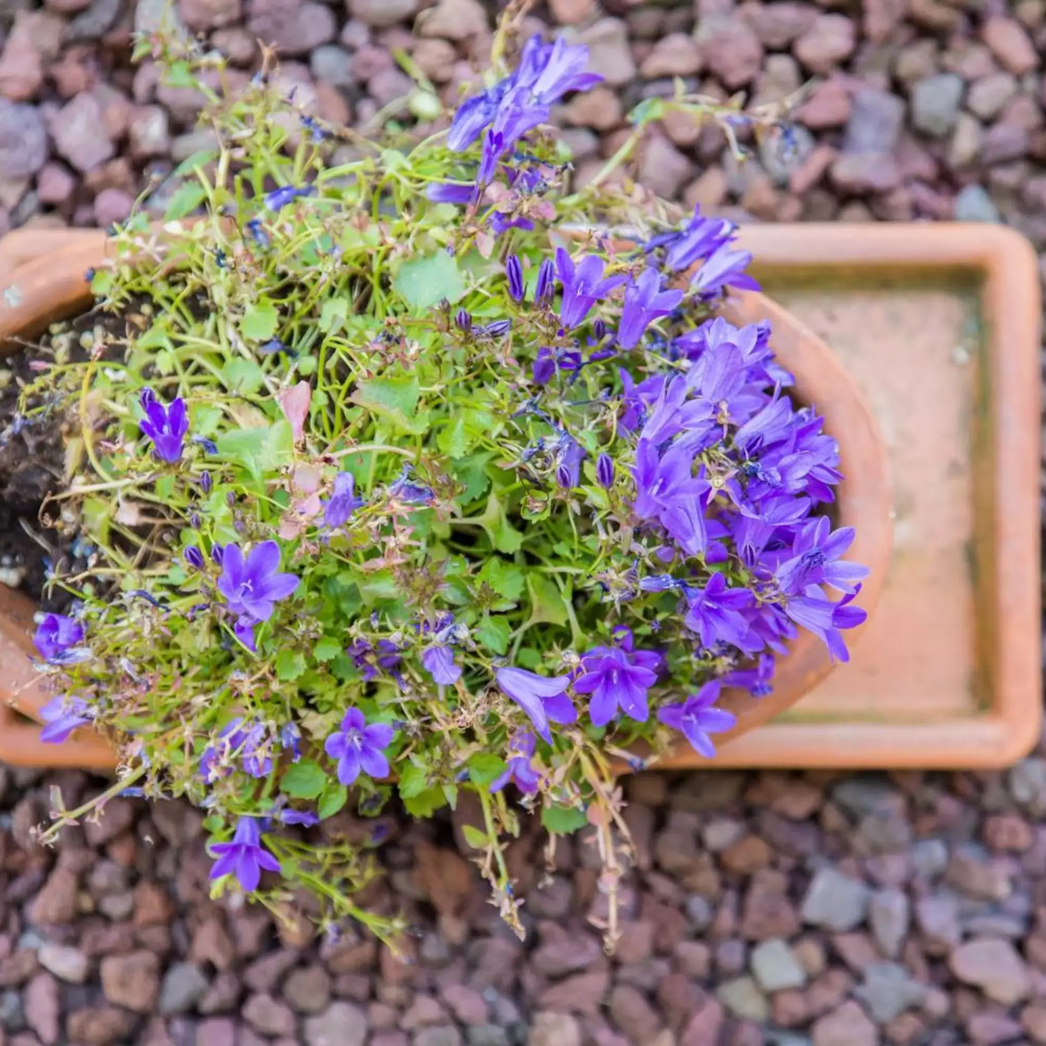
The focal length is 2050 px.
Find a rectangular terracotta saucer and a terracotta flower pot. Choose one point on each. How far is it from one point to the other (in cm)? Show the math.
Rectangular terracotta saucer: pixel (942, 482), depth ≈ 64.5 cm
Terracotta flower pot: pixel (9, 620), depth ≈ 56.7 cm
Gap in the image plane ≈ 27.8 cm
Depth gap = 64.5 - 56.7 = 7.8 cm
Distance = √(gap in the image plane² + depth gap²) = √(27.8² + 7.8²) = 28.9 cm
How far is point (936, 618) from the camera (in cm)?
64.5
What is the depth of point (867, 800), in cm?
68.4
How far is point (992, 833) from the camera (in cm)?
68.6
